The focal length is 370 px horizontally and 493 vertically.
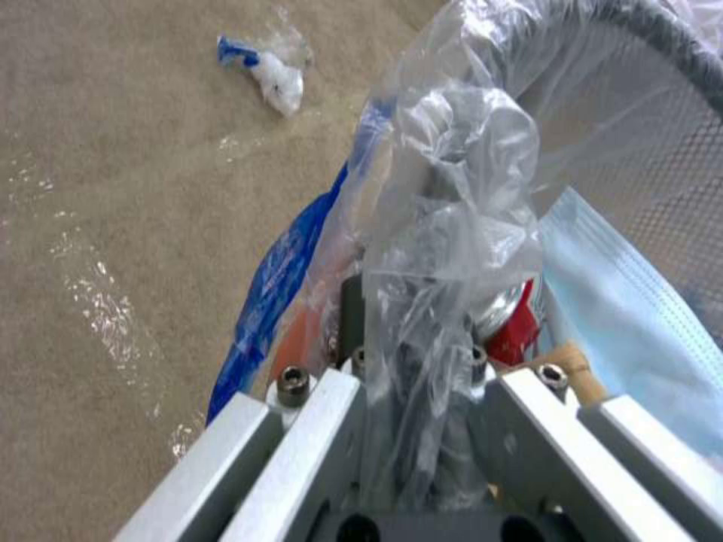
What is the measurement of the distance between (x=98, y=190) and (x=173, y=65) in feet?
0.85

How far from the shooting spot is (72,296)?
1.288ft

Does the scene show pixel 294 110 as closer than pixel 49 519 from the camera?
No

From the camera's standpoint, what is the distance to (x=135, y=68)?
59.6cm

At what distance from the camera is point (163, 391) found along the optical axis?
0.39m

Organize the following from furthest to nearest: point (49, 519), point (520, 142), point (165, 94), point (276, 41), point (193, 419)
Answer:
1. point (276, 41)
2. point (165, 94)
3. point (193, 419)
4. point (49, 519)
5. point (520, 142)

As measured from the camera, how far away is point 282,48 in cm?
74.8

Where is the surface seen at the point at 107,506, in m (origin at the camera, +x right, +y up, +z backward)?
(-0.223, -0.158, -0.324)

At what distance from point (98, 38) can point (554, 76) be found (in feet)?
2.34

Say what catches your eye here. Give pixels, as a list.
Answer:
- clear liner bag (443, 196)

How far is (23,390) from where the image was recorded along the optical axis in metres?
0.34

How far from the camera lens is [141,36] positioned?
641 mm

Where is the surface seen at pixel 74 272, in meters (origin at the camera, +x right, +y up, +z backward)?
(-0.314, -0.004, -0.405)

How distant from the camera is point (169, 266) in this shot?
0.46 m

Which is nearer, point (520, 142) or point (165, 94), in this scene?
point (520, 142)

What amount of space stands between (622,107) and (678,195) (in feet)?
0.17

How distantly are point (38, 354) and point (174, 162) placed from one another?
0.856 ft

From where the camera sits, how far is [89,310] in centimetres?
39.3
